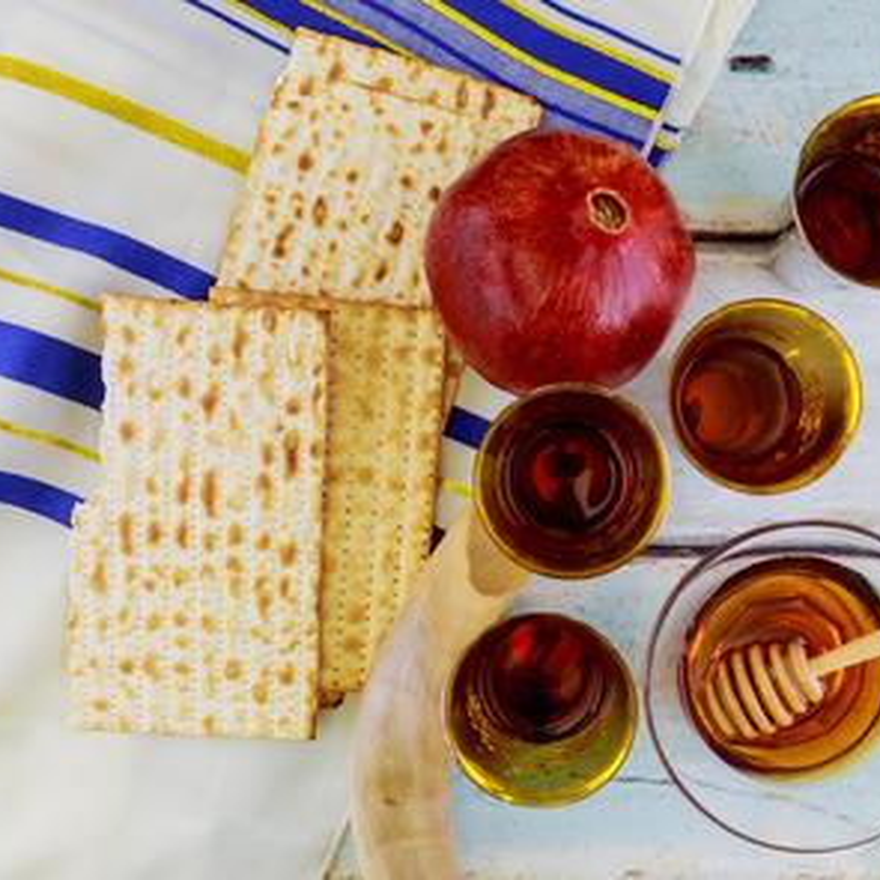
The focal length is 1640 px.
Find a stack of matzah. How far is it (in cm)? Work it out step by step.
Location: (278, 419)
Edge pixels: (171, 729), (404, 61)
Apparent size = √((404 − 171)² + (729 − 61)²) = 707 px
Physical size ≈ 24.4 cm
Depth = focal length × physical size / apparent size = 1640 × 24.4 / 707 = 56.6 cm
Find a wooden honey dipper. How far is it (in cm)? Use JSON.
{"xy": [794, 678], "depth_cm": 50.7}
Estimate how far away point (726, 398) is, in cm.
55.4
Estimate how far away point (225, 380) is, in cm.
56.0
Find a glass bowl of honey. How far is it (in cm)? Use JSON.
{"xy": [851, 714], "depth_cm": 51.2}
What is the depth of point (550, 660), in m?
0.55
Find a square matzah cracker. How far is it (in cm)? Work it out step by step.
Location: (204, 523)
Edge pixels: (186, 732), (219, 305)
Apparent size = √((219 − 186)² + (732 − 305)²) = 428 px
Physical size ≈ 14.7 cm
Depth = focal length × physical size / apparent size = 1640 × 14.7 / 428 = 56.3 cm
